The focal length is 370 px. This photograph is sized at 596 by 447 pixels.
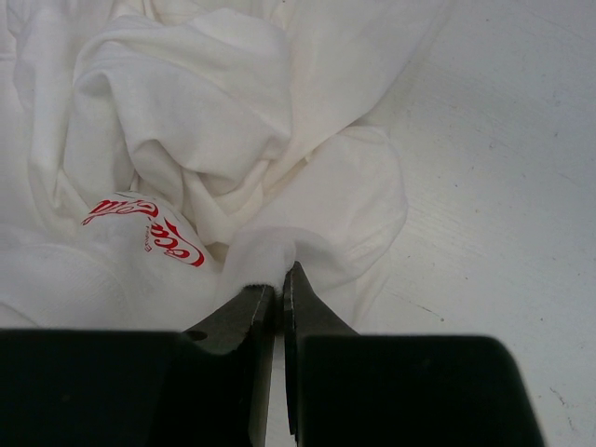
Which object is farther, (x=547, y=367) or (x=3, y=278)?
(x=547, y=367)

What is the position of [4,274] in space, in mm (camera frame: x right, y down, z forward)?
(-118, 18, 145)

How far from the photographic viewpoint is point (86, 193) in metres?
0.20

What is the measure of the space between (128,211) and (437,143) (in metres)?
0.21

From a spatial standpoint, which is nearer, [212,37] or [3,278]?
[3,278]

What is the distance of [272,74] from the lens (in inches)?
7.63

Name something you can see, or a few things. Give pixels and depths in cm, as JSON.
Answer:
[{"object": "t-shirt", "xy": [186, 140], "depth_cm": 18.3}]

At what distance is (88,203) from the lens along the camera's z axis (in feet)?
0.66

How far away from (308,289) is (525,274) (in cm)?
22.4

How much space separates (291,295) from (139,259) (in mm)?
94

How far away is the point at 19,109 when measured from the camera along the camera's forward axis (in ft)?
0.71

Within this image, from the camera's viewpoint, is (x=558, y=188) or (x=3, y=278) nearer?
(x=3, y=278)

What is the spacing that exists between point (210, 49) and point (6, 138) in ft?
0.47

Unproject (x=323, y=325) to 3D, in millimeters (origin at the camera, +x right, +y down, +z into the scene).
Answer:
(6, 22, 83)

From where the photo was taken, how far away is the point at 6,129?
0.714 ft

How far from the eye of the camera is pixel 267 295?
10.5cm

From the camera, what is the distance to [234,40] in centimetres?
18.6

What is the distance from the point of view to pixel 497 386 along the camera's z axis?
31 millimetres
